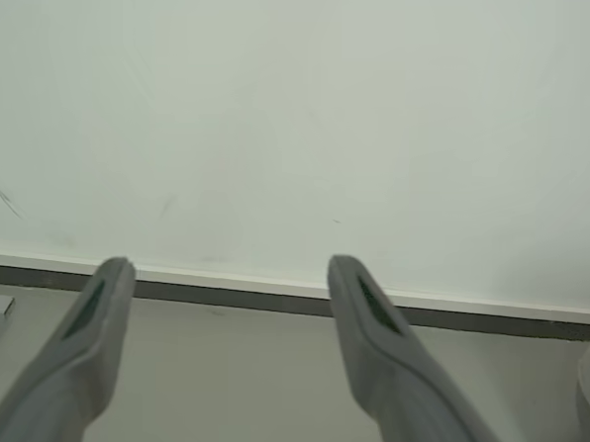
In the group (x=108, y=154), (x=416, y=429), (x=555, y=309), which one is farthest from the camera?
(x=555, y=309)

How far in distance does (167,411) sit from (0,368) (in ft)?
0.87

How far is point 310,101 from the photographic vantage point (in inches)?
28.15

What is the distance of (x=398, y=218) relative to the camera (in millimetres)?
825

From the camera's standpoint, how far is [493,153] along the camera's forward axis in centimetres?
78.0

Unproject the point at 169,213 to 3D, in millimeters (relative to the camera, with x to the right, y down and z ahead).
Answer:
(-207, -14, 784)

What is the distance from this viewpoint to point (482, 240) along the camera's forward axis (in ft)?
2.82

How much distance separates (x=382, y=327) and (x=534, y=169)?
796 mm

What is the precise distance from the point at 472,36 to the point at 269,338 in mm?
549

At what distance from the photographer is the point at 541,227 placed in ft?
2.81

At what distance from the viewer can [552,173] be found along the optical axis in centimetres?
80.6

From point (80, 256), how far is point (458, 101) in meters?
0.66

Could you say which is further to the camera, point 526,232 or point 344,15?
point 526,232

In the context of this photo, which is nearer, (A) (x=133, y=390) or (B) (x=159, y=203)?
(A) (x=133, y=390)

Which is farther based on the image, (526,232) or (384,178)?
(526,232)

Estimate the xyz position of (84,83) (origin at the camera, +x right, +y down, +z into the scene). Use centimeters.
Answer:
(-30.5, -20.2, 66.9)

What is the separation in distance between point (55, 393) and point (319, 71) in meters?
0.67

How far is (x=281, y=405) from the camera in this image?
2.337 feet

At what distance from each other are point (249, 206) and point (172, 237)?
14.6cm

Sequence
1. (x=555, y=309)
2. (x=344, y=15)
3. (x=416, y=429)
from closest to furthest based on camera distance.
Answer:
(x=416, y=429) < (x=344, y=15) < (x=555, y=309)

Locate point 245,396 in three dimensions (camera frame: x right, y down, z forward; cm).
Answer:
(-7.4, 26.3, 71.4)

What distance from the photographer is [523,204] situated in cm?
82.9

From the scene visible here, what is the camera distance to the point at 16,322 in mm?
742
